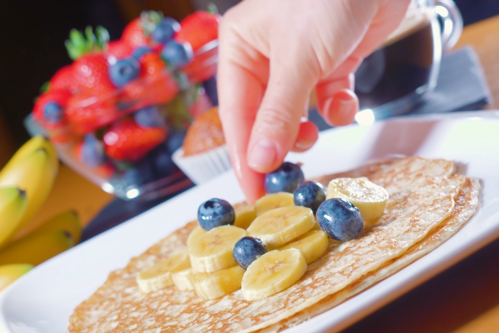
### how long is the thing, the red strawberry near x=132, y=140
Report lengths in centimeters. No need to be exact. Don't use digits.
four centimetres

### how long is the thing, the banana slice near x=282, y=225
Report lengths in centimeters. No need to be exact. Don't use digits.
three centimetres

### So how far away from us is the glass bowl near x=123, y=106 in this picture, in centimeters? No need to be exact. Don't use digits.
fifty-nine centimetres

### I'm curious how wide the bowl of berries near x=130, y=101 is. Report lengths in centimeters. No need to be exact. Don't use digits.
sixteen centimetres

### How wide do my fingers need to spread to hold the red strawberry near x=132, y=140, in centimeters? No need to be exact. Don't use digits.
three centimetres

